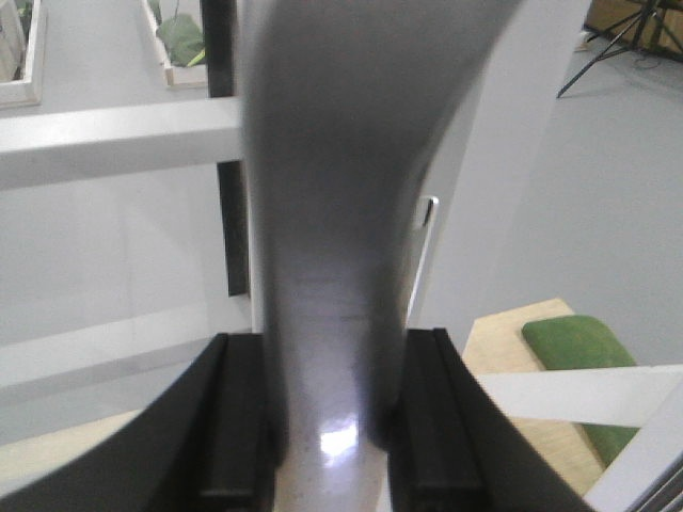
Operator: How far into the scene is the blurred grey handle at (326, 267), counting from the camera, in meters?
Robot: 0.078
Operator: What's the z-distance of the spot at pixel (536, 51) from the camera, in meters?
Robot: 0.182
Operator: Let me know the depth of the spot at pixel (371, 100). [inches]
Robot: 2.5
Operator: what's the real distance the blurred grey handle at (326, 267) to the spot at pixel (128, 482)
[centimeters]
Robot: 3.8
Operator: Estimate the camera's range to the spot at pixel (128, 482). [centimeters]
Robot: 6.6
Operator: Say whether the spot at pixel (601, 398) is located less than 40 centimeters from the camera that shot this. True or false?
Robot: false
